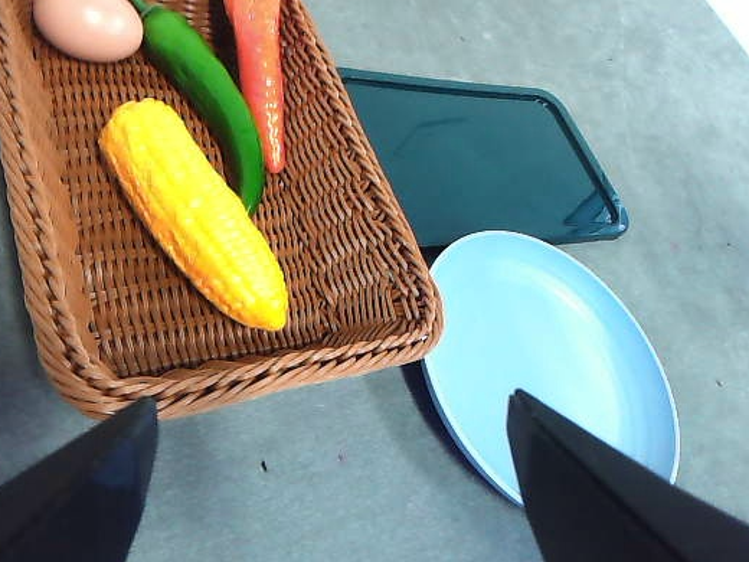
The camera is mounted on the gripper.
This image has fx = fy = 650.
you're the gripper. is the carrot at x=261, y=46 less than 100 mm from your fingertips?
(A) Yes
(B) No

B

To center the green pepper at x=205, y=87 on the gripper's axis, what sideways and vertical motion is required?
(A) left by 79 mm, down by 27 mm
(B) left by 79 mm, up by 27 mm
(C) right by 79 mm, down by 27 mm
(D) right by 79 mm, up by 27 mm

B

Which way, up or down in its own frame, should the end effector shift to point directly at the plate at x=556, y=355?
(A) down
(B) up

A

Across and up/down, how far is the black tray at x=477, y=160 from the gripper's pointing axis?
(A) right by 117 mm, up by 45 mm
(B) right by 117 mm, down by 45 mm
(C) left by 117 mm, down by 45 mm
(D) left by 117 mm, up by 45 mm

B

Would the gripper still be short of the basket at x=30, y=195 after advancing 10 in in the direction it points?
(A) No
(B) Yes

A

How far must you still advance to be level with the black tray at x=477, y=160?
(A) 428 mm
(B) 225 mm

A

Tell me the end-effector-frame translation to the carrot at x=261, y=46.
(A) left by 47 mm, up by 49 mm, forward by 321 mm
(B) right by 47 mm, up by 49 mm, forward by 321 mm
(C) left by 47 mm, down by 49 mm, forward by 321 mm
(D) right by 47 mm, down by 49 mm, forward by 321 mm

A

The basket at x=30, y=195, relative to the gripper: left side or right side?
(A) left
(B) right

A

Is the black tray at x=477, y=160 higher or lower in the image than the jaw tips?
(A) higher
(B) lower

A

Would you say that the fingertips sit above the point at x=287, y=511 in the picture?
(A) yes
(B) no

A

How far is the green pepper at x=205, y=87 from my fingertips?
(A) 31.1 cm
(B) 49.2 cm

A

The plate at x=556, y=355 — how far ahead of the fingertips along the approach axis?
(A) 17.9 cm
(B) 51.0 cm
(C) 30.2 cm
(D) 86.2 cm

C

